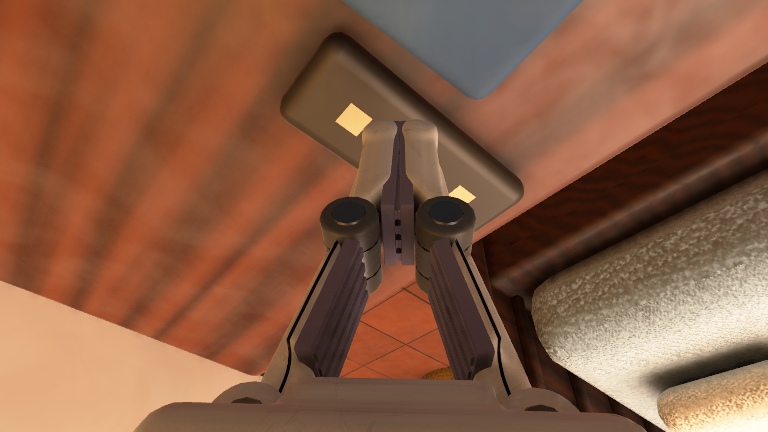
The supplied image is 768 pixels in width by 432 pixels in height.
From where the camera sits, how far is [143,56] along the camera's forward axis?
0.188 m

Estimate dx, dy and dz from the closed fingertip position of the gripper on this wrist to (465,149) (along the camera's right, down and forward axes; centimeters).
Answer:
(3.4, -1.8, 6.2)

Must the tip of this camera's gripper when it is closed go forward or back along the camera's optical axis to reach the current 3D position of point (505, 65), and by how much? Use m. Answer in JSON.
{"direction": "forward", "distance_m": 0.021}

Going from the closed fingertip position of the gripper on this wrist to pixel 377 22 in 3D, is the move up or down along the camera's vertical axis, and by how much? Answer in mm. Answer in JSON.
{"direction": "up", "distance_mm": 56}

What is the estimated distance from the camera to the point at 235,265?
291 millimetres

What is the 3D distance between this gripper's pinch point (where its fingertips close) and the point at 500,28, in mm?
66

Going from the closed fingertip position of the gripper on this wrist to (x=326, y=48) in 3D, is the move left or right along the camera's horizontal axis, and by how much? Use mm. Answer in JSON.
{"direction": "left", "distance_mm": 29}

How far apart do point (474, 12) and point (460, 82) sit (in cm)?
2.6

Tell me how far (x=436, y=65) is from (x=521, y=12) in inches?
1.35

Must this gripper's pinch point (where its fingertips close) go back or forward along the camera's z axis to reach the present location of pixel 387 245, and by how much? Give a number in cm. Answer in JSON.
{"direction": "back", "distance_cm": 2.0}

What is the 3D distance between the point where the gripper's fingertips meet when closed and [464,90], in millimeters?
55

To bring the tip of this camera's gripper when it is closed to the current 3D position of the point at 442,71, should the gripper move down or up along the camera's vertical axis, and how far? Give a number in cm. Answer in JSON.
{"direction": "up", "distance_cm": 4.2}

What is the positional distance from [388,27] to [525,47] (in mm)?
51

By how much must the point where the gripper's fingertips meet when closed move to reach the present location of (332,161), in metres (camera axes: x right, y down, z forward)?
(-0.034, -0.016, 0.089)

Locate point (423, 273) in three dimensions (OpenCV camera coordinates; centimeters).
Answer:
(1.1, 1.5, 10.9)

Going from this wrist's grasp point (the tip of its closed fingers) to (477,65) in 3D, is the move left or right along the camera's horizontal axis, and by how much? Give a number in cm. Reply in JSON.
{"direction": "right", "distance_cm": 3.1}

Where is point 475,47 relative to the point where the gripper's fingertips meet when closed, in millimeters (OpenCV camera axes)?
(29, -49, 16)

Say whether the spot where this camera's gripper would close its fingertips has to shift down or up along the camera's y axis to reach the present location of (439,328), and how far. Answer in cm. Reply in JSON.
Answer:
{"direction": "down", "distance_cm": 4.2}

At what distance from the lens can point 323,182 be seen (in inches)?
9.27

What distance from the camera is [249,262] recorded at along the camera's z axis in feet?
0.945
